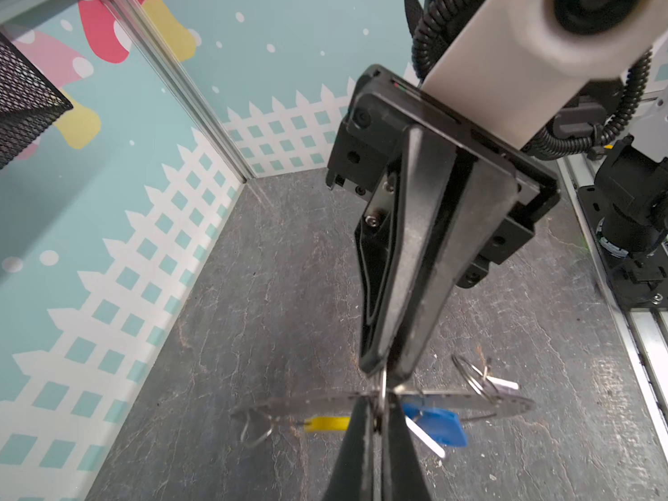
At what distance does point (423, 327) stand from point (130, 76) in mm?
737

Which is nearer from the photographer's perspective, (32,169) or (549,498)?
(549,498)

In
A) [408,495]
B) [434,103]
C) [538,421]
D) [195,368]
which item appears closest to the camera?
[408,495]

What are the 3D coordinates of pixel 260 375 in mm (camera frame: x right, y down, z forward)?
(-106, 175, 482)

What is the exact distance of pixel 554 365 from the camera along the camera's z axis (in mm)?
328

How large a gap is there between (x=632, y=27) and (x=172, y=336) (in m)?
0.68

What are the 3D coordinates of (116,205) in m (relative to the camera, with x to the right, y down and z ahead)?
(-0.372, -0.074, 0.584)

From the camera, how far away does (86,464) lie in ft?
1.73

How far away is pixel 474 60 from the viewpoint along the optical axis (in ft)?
0.32

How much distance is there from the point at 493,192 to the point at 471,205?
0.037ft

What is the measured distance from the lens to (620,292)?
32.5cm

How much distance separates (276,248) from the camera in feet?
2.07

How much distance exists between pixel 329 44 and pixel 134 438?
2.264 feet

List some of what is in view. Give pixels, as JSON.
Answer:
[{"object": "yellow segment", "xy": [327, 423]}, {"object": "keyring", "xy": [381, 387]}, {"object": "pale key", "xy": [484, 380]}]

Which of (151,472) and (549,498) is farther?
(151,472)

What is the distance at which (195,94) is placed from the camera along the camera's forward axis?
705 millimetres

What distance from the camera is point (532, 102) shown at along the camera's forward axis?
0.323ft

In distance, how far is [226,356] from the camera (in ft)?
1.73
